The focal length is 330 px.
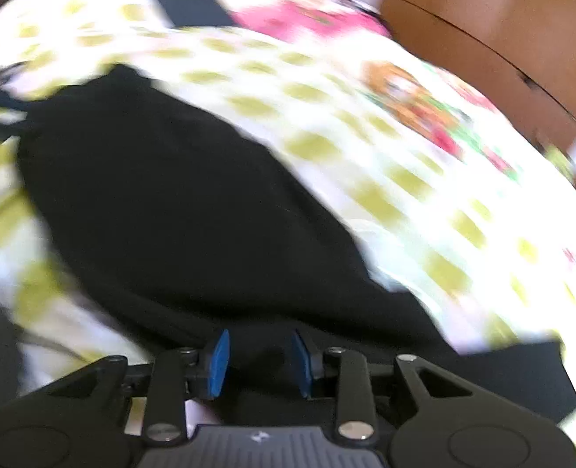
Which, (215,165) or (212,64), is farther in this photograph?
(212,64)

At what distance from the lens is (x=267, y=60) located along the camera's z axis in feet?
1.810

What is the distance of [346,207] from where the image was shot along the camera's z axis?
0.331m

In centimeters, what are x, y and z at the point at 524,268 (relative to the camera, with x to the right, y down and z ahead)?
(35.3, 4.2, 38.9)

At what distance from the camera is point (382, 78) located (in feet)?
2.247

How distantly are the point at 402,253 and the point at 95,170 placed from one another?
30.8cm

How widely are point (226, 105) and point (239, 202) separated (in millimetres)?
196

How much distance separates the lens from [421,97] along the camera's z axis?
2.100 feet

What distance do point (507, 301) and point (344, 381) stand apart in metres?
0.360

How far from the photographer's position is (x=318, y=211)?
0.281 metres

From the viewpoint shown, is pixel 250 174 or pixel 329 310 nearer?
pixel 329 310

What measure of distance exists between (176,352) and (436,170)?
49.3 cm

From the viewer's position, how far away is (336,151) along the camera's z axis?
0.388 metres

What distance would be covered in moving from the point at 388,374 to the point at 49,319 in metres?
0.214

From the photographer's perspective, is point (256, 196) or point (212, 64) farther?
point (212, 64)

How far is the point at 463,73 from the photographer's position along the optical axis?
166.2cm

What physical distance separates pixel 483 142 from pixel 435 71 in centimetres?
34.1

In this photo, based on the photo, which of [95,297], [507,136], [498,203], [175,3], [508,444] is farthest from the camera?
[507,136]

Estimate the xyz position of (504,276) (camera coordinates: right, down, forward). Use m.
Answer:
(0.284, 0.048, 0.355)

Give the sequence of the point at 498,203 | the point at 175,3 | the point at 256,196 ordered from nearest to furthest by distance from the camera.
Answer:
1. the point at 256,196
2. the point at 498,203
3. the point at 175,3

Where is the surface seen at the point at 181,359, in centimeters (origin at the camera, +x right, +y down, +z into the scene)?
(-3.2, 3.8, 8.9)

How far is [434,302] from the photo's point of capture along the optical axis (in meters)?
0.290

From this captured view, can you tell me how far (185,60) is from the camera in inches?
18.39
